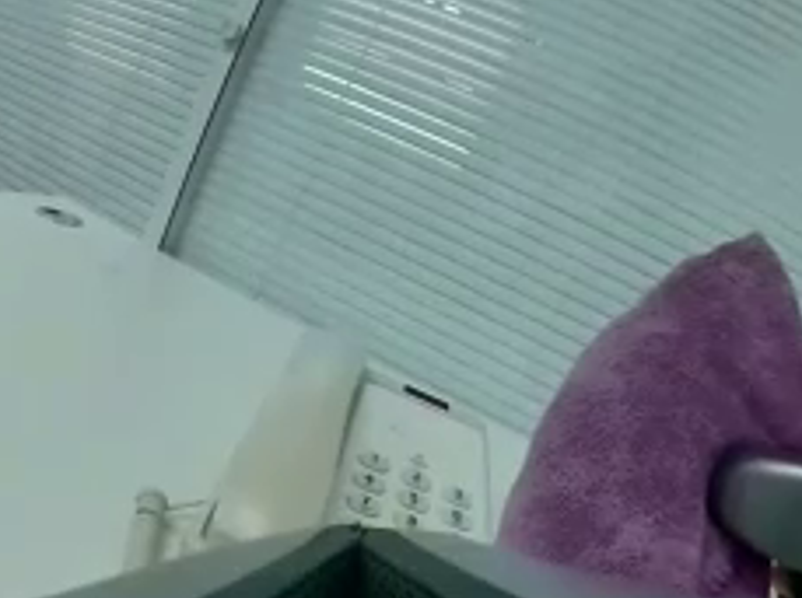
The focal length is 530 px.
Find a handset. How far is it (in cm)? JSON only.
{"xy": [278, 473], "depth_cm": 24.9}
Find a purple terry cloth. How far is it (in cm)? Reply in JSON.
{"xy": [698, 375], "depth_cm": 12.3}
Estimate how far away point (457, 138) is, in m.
0.654
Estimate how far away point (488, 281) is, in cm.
65.5
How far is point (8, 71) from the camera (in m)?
0.805
